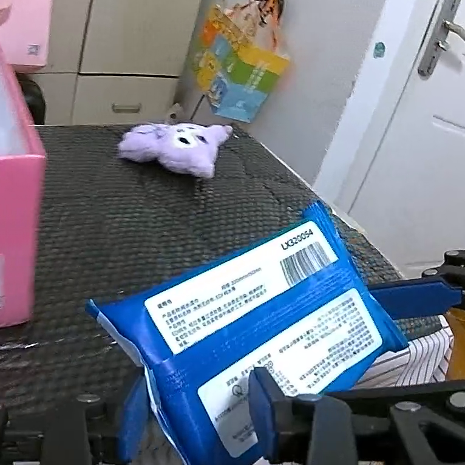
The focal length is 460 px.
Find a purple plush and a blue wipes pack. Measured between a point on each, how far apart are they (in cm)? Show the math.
Purple plush: at (176, 145), depth ≈ 43.5 cm
Blue wipes pack: at (251, 345), depth ≈ 17.4 cm
Difference across the image ≈ 15.7 cm
Depth difference = 43.5 − 17.4 = 26.1 cm
Distance = √(difference across the image² + depth difference²) = √(15.7² + 26.1²) = 30.5 cm
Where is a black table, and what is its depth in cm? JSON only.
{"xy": [93, 237], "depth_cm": 34.1}
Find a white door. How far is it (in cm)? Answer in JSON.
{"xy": [464, 79], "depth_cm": 91.0}
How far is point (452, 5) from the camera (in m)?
0.741
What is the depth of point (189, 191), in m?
0.433
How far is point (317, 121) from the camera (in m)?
0.918
